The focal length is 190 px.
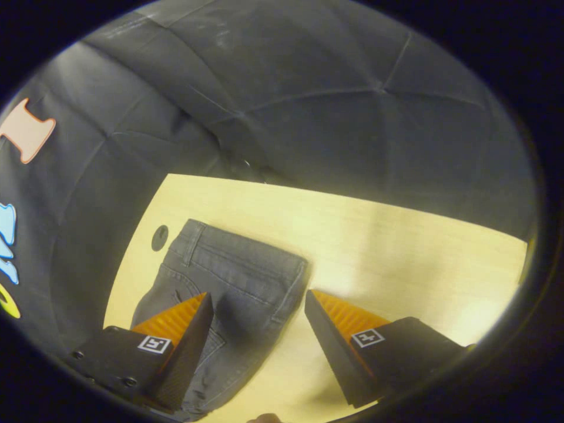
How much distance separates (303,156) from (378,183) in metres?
0.216

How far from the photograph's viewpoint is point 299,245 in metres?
0.182

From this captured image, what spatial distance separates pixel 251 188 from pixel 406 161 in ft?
1.195

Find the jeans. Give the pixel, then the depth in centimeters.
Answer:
(231, 282), 15.8 centimeters

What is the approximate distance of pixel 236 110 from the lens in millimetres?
395

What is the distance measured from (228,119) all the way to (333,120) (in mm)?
273

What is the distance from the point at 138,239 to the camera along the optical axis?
32.5cm

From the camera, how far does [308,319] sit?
12.7 centimetres

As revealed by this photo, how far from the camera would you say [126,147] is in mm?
375

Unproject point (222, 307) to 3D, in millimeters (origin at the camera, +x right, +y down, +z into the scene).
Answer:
(-52, 101, 147)

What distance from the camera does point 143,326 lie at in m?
0.065

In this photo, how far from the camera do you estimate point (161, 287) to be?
0.597ft

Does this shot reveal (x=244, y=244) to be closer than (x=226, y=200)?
Yes

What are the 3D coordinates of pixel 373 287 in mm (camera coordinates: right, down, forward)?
(80, 71, 134)

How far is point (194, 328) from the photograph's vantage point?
0.263 feet

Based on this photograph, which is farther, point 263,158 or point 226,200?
point 263,158

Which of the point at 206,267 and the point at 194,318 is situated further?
the point at 206,267

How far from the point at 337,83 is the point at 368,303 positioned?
0.375 meters
